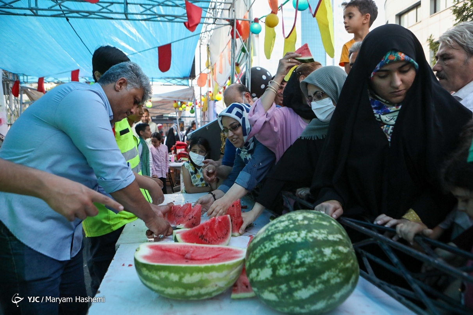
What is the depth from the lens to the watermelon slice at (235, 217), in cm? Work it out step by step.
Edges: (233, 202), (237, 236)
Actual size across the view: about 25.6 cm
Size in the image = sqrt((237 - 233)^2 + (236 - 202)^2) = 34 px
Focal length: about 300 px
Depth = focal length * actual size / size in the image = 300 * 25.6 / 34 = 225.9 cm
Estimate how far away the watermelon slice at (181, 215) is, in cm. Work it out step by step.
Edges: (165, 215), (201, 215)
Actual size across the view: about 29.3 cm
Size in the image = 201 - 165 = 36 px
Depth = focal length * actual size / size in the image = 300 * 29.3 / 36 = 244.2 cm
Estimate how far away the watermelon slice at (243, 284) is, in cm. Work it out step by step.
Edges: (244, 266), (244, 298)
Actual size across the view: about 14.2 cm
Size in the image = 298 - 266 = 32 px
Depth = focal length * actual size / size in the image = 300 * 14.2 / 32 = 133.1 cm
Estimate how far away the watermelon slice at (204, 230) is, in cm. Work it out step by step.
Edges: (176, 231), (231, 231)
Actual size across the view: about 36.7 cm
Size in the image = 231 - 176 = 55 px
Depth = focal length * actual size / size in the image = 300 * 36.7 / 55 = 200.2 cm
